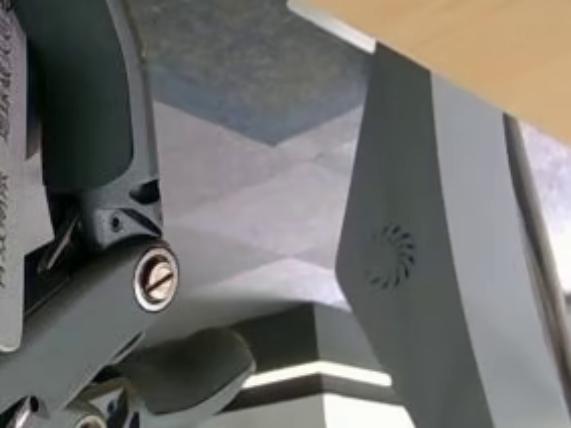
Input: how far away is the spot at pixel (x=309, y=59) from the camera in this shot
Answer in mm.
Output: About 1706mm.
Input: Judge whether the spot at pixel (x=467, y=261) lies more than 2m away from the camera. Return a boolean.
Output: false
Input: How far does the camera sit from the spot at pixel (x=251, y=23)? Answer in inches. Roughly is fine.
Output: Maybe 62in.
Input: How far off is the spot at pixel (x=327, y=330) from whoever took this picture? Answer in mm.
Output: The depth is 3042mm.
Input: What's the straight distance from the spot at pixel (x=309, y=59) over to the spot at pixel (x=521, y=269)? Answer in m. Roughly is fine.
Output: Somewhere around 0.60m.
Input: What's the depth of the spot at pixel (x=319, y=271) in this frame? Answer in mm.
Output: Somewhere near 2815mm.
